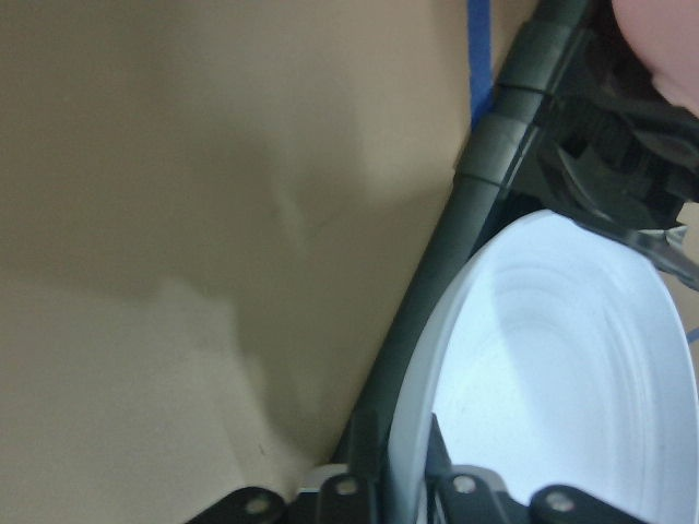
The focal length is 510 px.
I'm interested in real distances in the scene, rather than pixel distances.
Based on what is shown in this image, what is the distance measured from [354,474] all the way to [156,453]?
0.284 feet

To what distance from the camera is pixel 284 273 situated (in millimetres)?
172

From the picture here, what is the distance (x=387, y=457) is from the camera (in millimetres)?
133

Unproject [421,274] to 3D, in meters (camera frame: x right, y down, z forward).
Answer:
(0.026, 0.004, 0.192)

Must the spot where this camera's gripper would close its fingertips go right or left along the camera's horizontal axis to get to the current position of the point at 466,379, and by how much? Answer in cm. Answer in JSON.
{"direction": "right", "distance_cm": 2.9}

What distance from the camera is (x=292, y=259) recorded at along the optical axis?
0.562 ft

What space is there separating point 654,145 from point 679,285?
147 millimetres

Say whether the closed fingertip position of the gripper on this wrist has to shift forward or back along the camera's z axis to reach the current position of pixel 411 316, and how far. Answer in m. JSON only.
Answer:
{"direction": "forward", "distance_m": 0.031}

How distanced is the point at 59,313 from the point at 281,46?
3.93 inches

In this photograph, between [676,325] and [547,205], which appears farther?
[676,325]

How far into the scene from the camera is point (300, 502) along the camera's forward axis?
115 millimetres

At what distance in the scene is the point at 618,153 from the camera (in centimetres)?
21.5

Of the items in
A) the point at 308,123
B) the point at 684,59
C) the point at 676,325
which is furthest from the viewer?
the point at 676,325

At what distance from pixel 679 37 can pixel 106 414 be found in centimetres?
19.3

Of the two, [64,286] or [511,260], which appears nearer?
[64,286]

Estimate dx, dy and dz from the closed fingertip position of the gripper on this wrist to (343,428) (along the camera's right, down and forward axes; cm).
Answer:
(-1.6, 0.9, 4.6)

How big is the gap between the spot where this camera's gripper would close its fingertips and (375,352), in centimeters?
4.6

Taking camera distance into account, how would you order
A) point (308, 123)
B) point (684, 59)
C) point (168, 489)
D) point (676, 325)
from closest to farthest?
1. point (684, 59)
2. point (308, 123)
3. point (168, 489)
4. point (676, 325)

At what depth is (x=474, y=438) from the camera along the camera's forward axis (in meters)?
0.19

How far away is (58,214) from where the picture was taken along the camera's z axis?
0.446 feet

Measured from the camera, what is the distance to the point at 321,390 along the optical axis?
19.5cm

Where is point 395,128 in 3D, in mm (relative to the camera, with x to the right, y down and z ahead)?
(15, -46, 173)

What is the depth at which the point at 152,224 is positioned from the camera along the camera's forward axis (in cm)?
14.8

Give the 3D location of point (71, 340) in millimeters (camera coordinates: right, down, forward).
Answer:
(-82, 22, 148)

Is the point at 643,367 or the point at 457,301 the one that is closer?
the point at 457,301

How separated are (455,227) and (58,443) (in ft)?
0.49

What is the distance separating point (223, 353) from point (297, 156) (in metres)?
0.07
